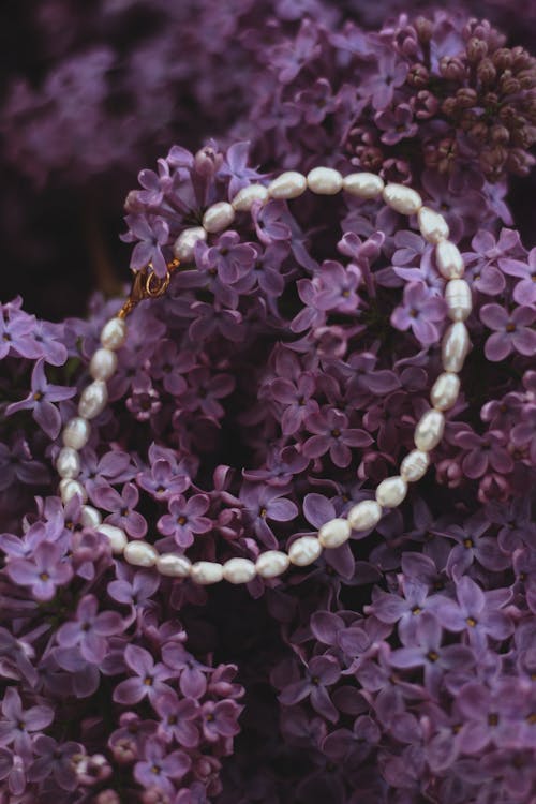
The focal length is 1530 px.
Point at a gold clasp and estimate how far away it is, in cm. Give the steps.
Location: (147, 286)
Edges: (117, 314), (177, 259)
Span in the image = sqrt((177 - 117)^2 + (314 - 259)^2) = 81 px
Physical span ≈ 2.2 cm
Depth = focal length * physical span / span in the image = 1530 * 2.2 / 81 = 41.6 cm
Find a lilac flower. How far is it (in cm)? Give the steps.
Location: (43, 401)
Edges: (39, 360), (50, 437)
Span in the image = sqrt((50 - 39)^2 + (437 - 360)^2) = 78 px
Physical span ≈ 2.0 cm
Depth = focal length * physical span / span in the image = 1530 * 2.0 / 78 = 39.2 cm
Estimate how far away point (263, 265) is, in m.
0.398
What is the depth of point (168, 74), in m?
0.499
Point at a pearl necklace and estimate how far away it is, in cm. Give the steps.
Location: (387, 486)
Edges: (120, 553), (435, 212)
Span in the image = sqrt((435 - 120)^2 + (553 - 212)^2) = 464 px
Physical span ≈ 11.7 cm
Depth = focal length * physical span / span in the image = 1530 * 11.7 / 464 = 38.6 cm
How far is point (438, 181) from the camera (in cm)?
41.0
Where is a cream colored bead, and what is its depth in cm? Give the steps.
Location: (455, 346)
Edges: (451, 370), (459, 321)
Span in the image = sqrt((459 - 451)^2 + (370 - 321)^2) = 50 px
Physical span ≈ 1.2 cm
Depth = focal length * physical span / span in the image = 1530 * 1.2 / 50 = 36.7 cm
